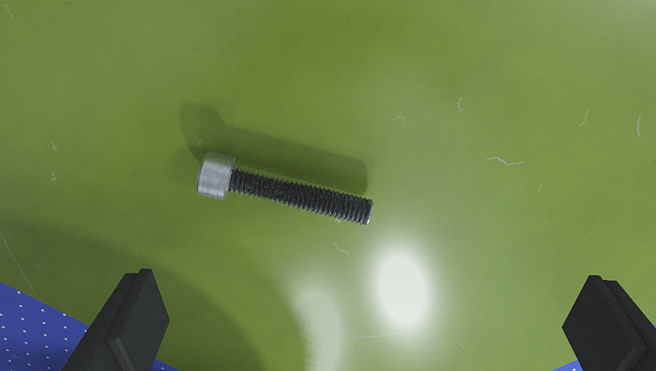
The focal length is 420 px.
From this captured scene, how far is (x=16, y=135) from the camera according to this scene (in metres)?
0.145

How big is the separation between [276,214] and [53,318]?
12.9 cm

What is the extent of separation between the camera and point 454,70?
0.426ft

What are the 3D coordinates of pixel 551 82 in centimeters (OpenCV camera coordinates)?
(7.0, -3.2, 13.1)

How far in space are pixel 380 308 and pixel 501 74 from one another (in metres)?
0.114

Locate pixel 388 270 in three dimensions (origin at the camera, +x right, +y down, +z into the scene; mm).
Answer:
(26, 36, 178)

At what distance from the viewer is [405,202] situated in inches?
6.22

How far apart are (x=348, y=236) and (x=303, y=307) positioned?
4.7 cm

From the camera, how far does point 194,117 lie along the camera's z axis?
14.0 centimetres

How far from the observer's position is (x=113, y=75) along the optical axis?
0.132 m

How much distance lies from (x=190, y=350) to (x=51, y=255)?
0.080 m

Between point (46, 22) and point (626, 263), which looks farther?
point (626, 263)

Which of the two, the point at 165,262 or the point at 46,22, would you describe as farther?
the point at 165,262

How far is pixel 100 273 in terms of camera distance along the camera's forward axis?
0.182 m

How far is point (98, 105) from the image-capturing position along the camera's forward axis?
0.138m

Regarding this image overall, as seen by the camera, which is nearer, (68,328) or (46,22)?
(46,22)

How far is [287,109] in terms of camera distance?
0.138 metres
